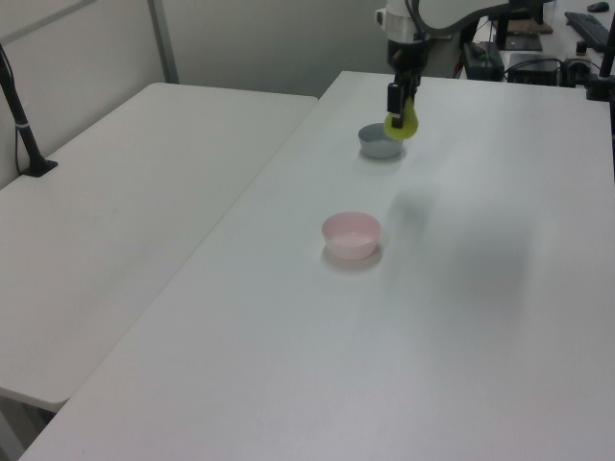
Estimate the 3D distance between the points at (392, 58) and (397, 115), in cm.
11.5
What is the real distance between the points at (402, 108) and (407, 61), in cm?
9.2
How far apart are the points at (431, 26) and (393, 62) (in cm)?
17.8
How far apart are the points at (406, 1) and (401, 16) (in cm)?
2.9
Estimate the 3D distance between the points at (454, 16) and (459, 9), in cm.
1.4
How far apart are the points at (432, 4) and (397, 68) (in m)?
0.206
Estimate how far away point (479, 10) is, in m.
0.896
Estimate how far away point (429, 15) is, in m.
0.922
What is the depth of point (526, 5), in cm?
87.1
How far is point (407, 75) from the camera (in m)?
1.119
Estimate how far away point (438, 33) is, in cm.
94.7
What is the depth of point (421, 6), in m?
0.923
